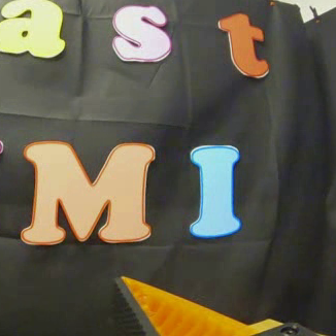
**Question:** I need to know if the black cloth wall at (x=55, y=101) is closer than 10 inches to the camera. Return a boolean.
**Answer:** False

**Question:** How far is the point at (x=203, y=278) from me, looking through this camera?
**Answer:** 845 millimetres

